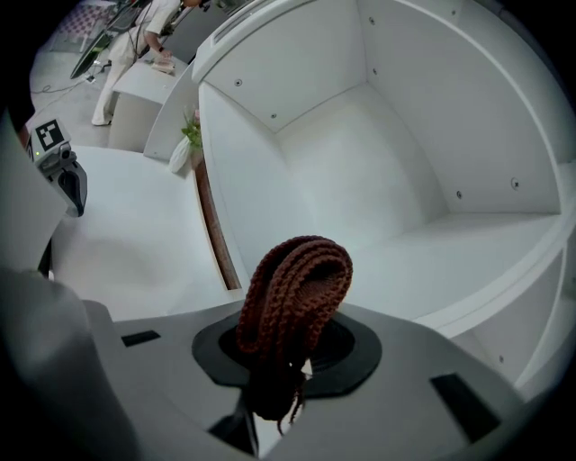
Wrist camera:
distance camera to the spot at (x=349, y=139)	27.5 cm
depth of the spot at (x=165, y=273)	38.6 cm
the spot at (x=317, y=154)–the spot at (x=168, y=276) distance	64.0 cm
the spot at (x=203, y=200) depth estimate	57.0 cm
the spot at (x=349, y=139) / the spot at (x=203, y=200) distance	62.5 cm
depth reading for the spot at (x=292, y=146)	33.5 cm
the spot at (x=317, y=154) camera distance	31.3 cm
